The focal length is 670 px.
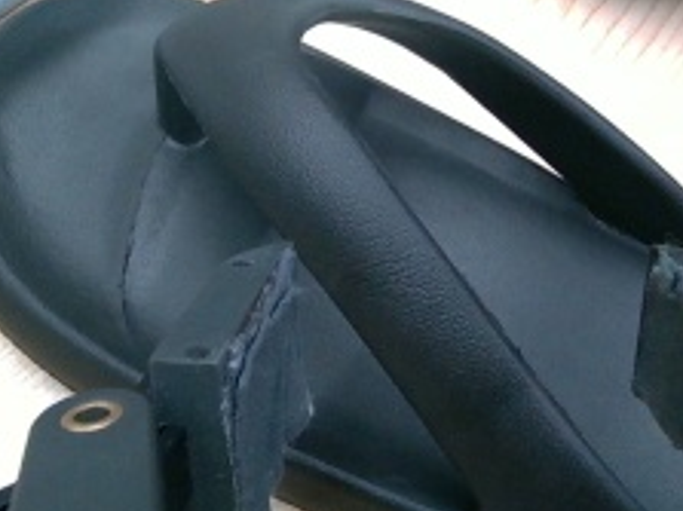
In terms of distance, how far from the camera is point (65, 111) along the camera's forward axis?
7.20 inches

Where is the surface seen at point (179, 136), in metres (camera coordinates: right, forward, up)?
(-0.042, 0.180, 0.031)

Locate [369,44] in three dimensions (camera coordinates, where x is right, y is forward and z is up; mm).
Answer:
(10, 228, 71)

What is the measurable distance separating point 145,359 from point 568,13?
0.198 meters

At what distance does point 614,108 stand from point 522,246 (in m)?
0.090

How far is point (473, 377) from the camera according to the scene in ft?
0.414

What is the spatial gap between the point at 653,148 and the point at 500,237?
89mm

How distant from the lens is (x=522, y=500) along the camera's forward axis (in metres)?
0.128

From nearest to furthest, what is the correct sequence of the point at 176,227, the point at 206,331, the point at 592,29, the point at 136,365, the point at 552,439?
the point at 206,331 → the point at 552,439 → the point at 136,365 → the point at 176,227 → the point at 592,29

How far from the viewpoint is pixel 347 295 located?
0.431 ft

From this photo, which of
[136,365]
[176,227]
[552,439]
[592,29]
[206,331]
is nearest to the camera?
[206,331]

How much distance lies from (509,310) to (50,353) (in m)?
0.109

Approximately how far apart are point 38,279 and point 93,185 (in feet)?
0.096

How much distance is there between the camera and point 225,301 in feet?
0.272

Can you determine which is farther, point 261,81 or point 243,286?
point 261,81

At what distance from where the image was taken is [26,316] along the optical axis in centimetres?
15.6

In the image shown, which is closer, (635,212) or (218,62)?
(218,62)

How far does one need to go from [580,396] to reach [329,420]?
62 millimetres

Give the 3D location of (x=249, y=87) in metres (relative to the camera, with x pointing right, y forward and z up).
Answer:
(-0.018, 0.139, 0.034)

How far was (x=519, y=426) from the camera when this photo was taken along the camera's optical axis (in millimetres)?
125

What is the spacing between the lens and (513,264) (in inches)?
6.72

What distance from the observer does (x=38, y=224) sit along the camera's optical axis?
0.546ft
